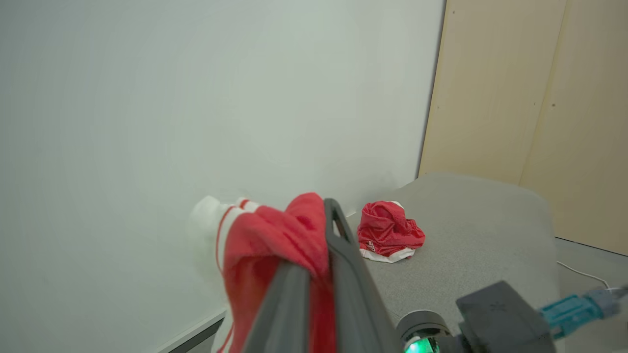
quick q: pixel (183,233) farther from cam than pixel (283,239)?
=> Yes
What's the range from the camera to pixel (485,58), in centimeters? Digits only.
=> 127.7
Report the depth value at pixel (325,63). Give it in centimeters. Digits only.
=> 82.0
